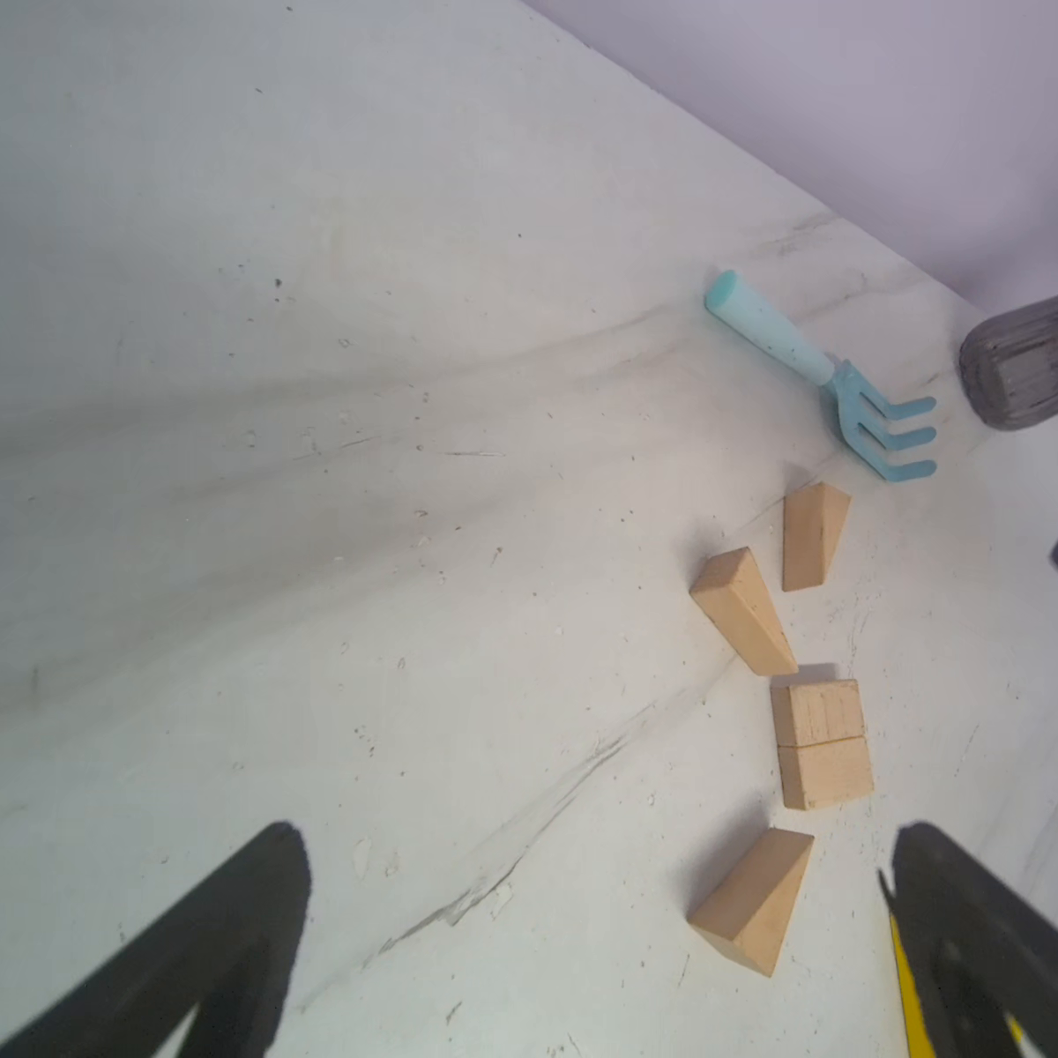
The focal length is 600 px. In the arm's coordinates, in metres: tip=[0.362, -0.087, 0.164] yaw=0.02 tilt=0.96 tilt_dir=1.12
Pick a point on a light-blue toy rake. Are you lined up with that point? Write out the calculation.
Light-blue toy rake: pixel (735, 302)
Spot straight below the gripper: (382, 803)
Gap right in the picture ≈ 0.170 m
Gap up in the picture ≈ 0.256 m
Picture right, in the arm's axes = (cos(yaw), sin(yaw)) = (cos(0.02), sin(0.02)) = (1.000, 0.020)
Picture up, in the arm's axes = (-sin(yaw), cos(yaw)) = (-0.020, 1.000)
Move = gap right * picture right + gap up * picture up = 0.170 * (1.000, 0.020) + 0.256 * (-0.020, 1.000) = (0.165, 0.259) m
Goal = tip + move = (0.362, -0.087) + (0.165, 0.259) = (0.527, 0.172) m
Distance to move = sqrt(0.165^2 + 0.259^2) = 0.307 m
Lined up (within 0.02 m)? 0.307 >= 0.02, so no
